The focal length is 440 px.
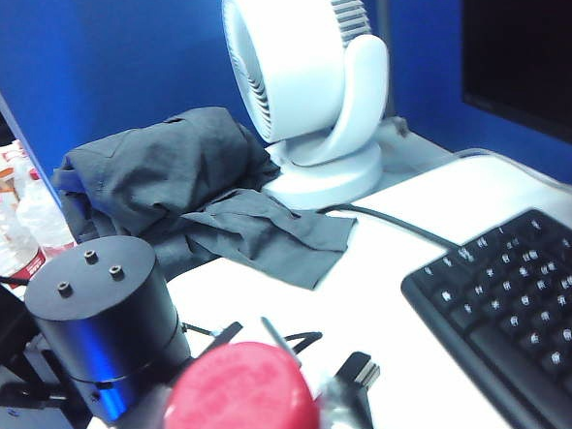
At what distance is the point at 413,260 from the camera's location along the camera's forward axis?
440 mm

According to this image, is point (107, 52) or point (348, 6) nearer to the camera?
point (348, 6)

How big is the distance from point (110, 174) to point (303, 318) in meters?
0.256

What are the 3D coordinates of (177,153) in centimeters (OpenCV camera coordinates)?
(-12.5, -7.0, 50.8)

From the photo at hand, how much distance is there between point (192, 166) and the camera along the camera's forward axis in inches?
20.22

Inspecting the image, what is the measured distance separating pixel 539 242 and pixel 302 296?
0.214m

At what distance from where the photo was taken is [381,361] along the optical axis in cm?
35.7

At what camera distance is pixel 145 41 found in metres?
0.609

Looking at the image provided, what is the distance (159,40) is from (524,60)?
0.474 m

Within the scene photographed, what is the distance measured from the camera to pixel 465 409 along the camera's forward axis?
1.025ft

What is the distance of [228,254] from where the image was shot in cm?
49.2

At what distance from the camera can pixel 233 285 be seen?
467 mm

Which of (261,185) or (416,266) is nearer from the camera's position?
(416,266)

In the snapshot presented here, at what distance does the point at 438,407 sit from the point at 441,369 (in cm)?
3.2

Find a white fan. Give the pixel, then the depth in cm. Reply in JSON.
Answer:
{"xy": [307, 83], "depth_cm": 50.6}

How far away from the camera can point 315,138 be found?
610 millimetres

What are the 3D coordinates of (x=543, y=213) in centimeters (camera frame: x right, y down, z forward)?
(23.5, -0.1, 40.6)

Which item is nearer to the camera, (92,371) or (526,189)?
(92,371)

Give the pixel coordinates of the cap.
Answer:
(241, 398)
